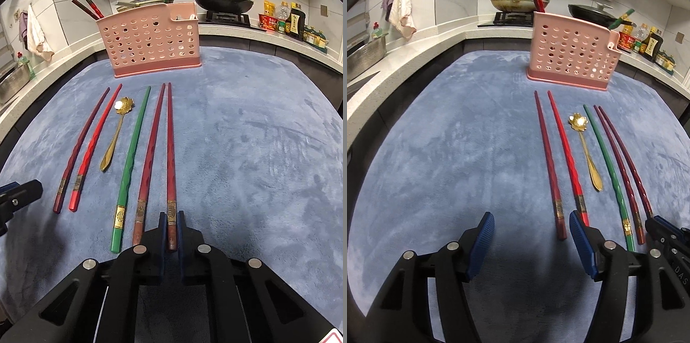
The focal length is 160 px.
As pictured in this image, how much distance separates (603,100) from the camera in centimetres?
27.2

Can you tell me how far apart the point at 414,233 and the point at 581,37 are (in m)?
0.375

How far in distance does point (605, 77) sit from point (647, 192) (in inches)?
10.23

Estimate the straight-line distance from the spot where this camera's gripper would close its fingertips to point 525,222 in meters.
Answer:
0.022

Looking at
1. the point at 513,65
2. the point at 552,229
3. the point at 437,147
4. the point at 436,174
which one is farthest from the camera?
the point at 513,65

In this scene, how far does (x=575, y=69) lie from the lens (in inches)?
10.23

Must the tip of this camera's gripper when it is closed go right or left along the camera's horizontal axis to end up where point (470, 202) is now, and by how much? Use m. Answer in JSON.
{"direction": "left", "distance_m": 0.058}

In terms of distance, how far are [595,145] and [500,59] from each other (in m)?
0.338

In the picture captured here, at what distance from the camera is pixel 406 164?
17.7 centimetres

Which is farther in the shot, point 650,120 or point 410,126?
point 650,120

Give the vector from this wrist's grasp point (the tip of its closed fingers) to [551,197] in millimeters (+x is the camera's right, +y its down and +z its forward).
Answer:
(23, -8, 31)

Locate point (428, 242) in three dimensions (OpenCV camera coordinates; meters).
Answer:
(-0.090, 0.069, 0.131)

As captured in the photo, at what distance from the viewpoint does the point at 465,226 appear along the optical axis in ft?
0.469

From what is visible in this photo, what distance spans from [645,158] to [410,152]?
13.82 inches

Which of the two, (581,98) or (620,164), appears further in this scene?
(581,98)

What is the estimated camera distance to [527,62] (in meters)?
0.344

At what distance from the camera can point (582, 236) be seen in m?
0.086

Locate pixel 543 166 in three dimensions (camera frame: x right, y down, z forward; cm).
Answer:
(2.8, -0.6, 18.1)

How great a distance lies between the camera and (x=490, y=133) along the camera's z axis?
205 millimetres

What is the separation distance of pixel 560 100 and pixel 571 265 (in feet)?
0.815

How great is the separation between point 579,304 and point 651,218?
0.122 meters

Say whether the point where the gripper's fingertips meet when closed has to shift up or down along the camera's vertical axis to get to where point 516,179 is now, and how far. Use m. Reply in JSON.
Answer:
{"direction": "up", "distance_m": 0.026}

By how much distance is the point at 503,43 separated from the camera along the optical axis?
1.702ft

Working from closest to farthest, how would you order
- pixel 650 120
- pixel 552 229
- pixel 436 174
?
1. pixel 552 229
2. pixel 436 174
3. pixel 650 120

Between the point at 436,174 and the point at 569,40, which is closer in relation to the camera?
the point at 436,174

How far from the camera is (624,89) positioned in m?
0.320

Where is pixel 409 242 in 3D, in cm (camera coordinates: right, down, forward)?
(-11.5, 7.3, 12.8)
